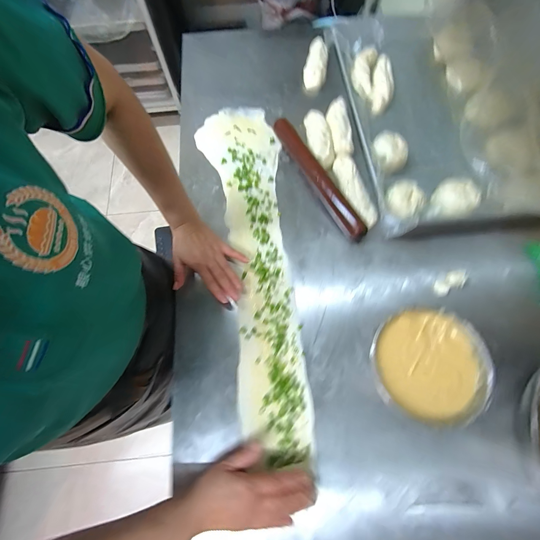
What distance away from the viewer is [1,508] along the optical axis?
100.4cm

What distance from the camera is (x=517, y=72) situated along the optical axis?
1.811 feet

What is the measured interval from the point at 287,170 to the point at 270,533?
65.9 cm

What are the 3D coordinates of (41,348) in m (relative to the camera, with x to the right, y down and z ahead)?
(-0.159, 0.055, 0.188)

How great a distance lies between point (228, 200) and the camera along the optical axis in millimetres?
571

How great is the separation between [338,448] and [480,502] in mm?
229

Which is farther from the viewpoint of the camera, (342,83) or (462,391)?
(342,83)

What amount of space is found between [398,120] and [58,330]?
75.4 centimetres

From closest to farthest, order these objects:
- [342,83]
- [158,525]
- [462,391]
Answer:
1. [158,525]
2. [462,391]
3. [342,83]

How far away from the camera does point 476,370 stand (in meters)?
0.395

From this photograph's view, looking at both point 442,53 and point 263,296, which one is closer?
point 263,296

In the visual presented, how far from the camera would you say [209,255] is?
0.479 metres

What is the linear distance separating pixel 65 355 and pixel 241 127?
23.36 inches

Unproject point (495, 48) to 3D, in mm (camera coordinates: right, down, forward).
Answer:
(522, -515, 627)

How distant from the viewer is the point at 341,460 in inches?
16.67

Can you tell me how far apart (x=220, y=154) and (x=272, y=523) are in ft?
2.171

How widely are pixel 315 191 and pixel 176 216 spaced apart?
11.02 inches

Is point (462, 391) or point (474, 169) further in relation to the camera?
point (474, 169)

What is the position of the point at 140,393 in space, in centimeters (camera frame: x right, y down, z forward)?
(-18.7, 17.9, 39.1)

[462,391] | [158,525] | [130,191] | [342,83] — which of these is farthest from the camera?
[130,191]

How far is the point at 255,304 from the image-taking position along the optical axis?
0.490 m

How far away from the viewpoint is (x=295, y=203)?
0.572m

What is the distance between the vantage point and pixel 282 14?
5.378ft
